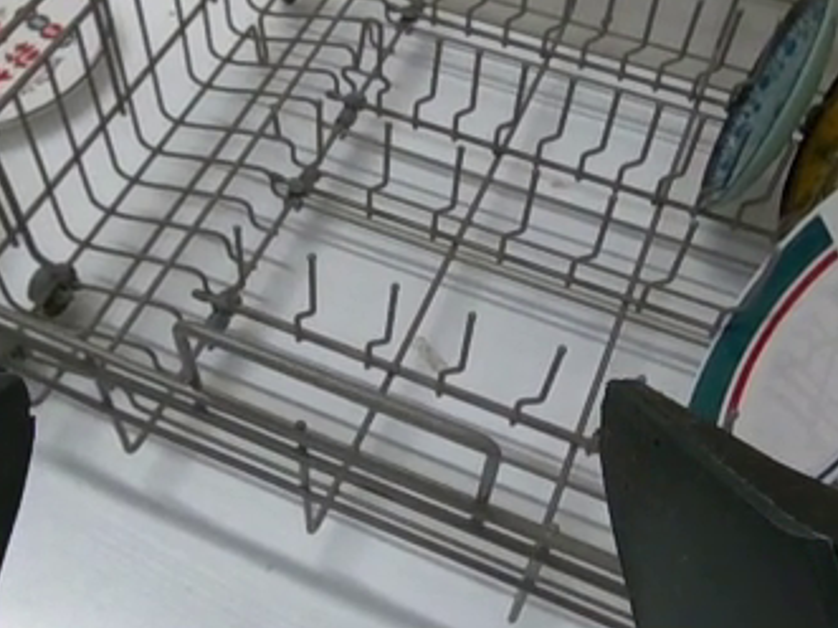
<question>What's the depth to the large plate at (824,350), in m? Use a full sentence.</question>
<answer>From the lens, the large plate at (824,350) is about 0.482 m away.</answer>
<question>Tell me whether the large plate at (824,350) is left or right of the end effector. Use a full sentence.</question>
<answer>Relative to my fingers, the large plate at (824,350) is on my right.</answer>
